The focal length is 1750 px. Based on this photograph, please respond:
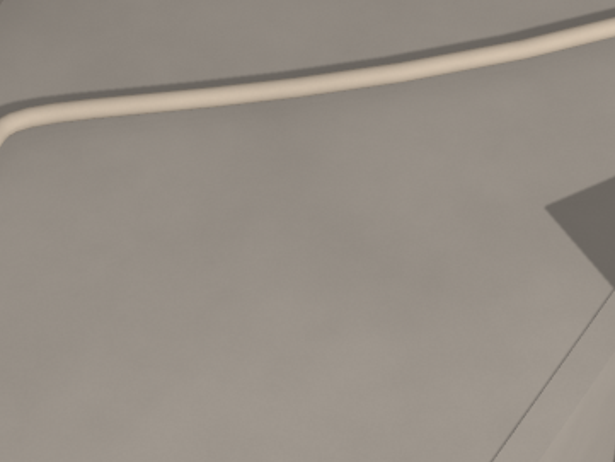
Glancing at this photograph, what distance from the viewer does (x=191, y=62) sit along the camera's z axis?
55.2 centimetres

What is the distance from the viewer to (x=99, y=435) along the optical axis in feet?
1.494

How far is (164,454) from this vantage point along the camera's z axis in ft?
1.479

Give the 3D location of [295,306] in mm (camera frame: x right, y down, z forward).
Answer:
(-3, 21, 483)

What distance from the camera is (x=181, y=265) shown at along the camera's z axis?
495 mm

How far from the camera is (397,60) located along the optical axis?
1.806ft

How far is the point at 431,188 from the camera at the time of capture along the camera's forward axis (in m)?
0.512

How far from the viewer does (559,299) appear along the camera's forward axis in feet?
1.583

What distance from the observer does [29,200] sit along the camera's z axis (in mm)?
513

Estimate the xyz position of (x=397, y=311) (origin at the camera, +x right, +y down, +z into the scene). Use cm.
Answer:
(2.5, 2.2, 48.1)

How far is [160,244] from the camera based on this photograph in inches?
19.69
